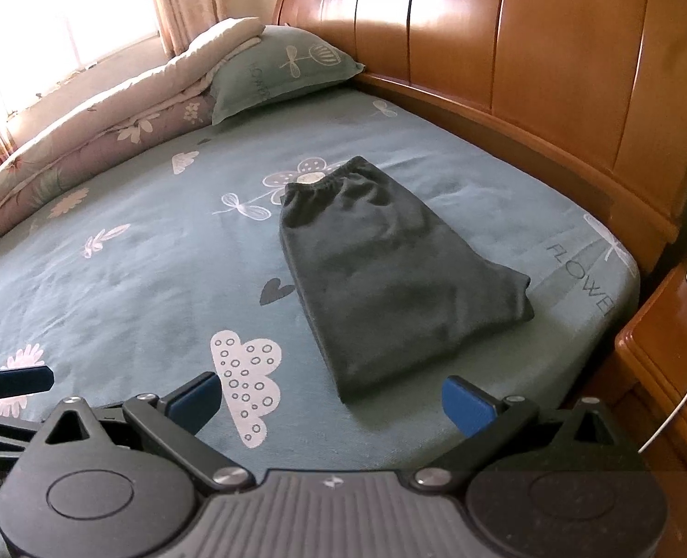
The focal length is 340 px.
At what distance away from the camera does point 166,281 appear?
0.413 meters

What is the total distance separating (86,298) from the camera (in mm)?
418

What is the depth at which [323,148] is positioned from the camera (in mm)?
630

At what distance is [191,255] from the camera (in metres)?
0.444

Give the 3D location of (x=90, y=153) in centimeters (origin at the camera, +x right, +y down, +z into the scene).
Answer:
(-75.4, -39.1, 77.9)

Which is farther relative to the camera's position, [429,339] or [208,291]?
[208,291]

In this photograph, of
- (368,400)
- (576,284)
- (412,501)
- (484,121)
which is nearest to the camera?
(412,501)

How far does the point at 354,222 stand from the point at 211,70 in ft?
2.700

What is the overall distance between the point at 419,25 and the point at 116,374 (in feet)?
2.700

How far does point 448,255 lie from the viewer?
343 mm

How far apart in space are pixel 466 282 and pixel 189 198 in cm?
49.1

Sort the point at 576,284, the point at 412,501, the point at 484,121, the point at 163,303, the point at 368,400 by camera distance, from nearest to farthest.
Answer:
the point at 412,501
the point at 368,400
the point at 576,284
the point at 163,303
the point at 484,121

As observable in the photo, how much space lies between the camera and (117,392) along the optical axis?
30.0 cm

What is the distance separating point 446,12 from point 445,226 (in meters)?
0.486

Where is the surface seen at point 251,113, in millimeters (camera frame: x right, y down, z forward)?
(-253, -464, 859)

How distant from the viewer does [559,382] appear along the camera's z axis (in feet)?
0.904

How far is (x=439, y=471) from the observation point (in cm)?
5.7

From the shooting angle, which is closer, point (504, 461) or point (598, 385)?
point (504, 461)

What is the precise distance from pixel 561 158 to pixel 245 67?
2.619 feet

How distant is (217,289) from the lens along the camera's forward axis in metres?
0.390

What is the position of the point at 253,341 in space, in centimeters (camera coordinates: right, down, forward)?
(-8.9, 6.2, 33.0)

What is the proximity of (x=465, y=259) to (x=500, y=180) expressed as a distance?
9.16 inches

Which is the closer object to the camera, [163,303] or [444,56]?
[163,303]
